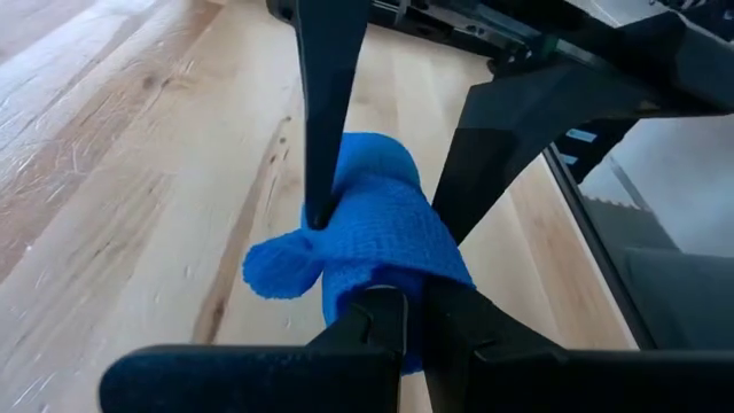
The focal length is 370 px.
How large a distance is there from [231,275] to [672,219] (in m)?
2.140

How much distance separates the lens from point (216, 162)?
223 mm

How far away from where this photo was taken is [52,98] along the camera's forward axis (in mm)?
222

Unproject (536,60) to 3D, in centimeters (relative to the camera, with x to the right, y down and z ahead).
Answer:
(5.1, -4.6, 11.3)

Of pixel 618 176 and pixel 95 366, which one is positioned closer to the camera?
pixel 95 366

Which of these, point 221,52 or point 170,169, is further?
point 221,52

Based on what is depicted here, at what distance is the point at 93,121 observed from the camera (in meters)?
0.219

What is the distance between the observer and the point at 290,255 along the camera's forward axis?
11.2 centimetres

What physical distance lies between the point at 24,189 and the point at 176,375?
0.680ft

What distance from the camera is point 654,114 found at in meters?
0.122

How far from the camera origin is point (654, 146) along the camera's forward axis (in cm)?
224.3

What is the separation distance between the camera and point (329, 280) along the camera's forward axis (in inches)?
3.82

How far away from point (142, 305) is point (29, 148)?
11.7 cm

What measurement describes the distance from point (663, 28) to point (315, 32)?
9.8cm

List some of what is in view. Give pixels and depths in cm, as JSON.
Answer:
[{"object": "blue bandage roll", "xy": [379, 231], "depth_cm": 9.8}]

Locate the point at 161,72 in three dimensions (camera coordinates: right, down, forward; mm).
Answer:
(-151, -99, 268)

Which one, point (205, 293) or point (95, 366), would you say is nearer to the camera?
point (95, 366)

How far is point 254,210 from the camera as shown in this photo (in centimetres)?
20.6
